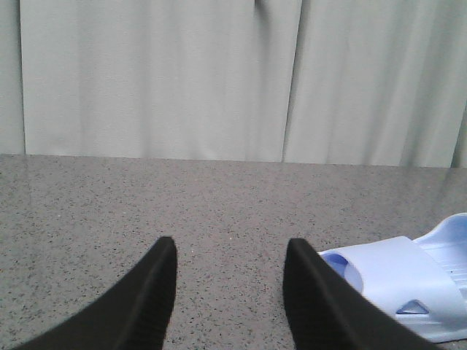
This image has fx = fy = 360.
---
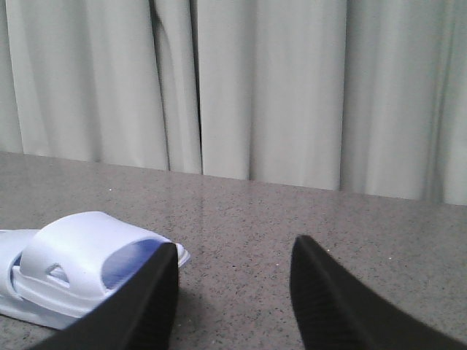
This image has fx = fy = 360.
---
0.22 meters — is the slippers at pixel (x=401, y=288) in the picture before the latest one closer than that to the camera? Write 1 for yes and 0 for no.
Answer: 0
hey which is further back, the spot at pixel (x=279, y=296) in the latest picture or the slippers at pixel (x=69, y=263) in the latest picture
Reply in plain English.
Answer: In terms of distance to the camera, between the spot at pixel (x=279, y=296) in the latest picture and the slippers at pixel (x=69, y=263) in the latest picture the larger belongs to the spot at pixel (x=279, y=296) in the latest picture.
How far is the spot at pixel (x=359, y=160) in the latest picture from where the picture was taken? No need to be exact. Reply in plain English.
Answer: From where the picture was taken, the spot at pixel (x=359, y=160) in the latest picture is about 0.63 meters away.
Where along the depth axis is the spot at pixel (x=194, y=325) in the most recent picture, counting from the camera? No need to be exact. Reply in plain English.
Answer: The camera depth at the spot at pixel (x=194, y=325) in the most recent picture is 0.33 meters.
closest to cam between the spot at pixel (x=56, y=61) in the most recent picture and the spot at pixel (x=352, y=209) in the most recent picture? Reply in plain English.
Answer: Between the spot at pixel (x=56, y=61) in the most recent picture and the spot at pixel (x=352, y=209) in the most recent picture, the one that comes first in depth is the spot at pixel (x=352, y=209) in the most recent picture.
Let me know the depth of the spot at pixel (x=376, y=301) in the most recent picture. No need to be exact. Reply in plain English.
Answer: The spot at pixel (x=376, y=301) in the most recent picture sits 0.08 meters from the camera.
